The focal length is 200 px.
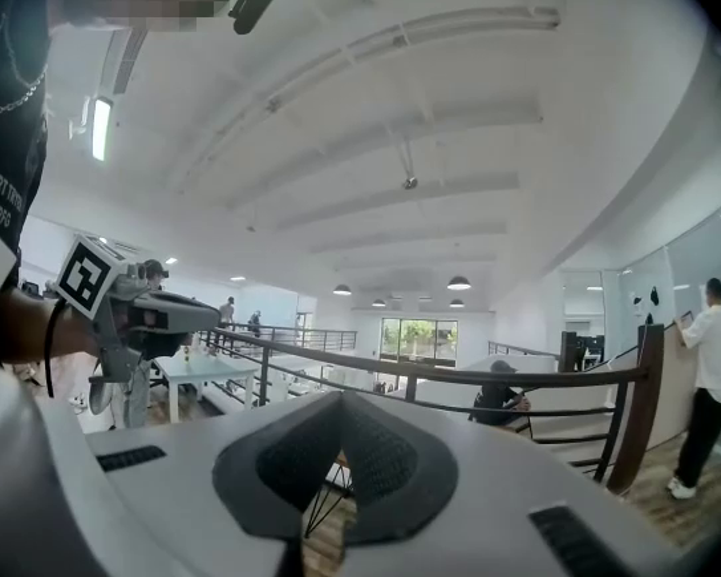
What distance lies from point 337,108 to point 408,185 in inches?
53.07

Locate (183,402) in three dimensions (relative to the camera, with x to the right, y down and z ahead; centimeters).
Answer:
(-235.2, 154.5, 188.5)

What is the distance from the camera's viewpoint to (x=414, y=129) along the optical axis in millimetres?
2226

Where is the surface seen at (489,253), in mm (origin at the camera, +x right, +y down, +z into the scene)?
(3873, -1057, 5516)

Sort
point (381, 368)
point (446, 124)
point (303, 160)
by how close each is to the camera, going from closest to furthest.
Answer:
point (381, 368) < point (446, 124) < point (303, 160)

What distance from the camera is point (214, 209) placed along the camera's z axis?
4.017 m

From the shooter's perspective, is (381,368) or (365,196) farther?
(365,196)

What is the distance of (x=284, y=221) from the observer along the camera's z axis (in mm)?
5166

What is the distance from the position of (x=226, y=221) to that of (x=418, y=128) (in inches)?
196.27

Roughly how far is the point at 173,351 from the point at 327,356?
1431mm

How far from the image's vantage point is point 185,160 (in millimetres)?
2292

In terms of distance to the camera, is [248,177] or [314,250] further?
[314,250]

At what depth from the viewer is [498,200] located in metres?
3.498

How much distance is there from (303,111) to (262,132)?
73.4 cm

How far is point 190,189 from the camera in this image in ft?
9.975

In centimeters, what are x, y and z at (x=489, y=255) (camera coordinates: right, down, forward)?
(391.7, -98.9, 558.6)

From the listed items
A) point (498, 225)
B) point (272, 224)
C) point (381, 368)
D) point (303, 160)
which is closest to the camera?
point (381, 368)

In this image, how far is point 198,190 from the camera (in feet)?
10.933

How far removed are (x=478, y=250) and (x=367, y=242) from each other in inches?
130.86

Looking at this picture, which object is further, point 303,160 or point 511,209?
point 511,209

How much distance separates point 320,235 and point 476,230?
4.253 m

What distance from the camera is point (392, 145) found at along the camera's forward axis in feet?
7.948

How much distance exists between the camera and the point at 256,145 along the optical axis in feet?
8.254
